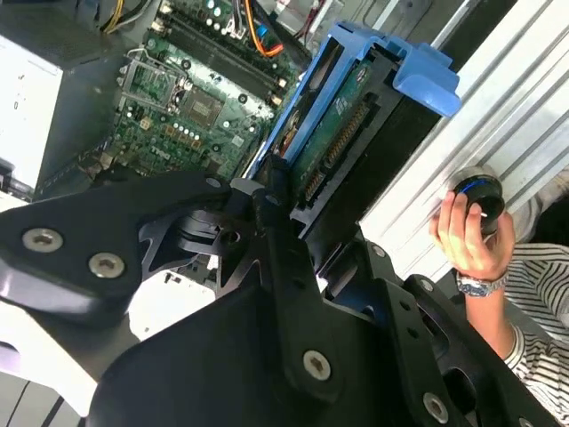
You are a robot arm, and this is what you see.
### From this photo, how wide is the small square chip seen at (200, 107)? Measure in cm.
Around 4.4 centimeters

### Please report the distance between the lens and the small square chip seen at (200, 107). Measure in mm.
Around 431 millimeters

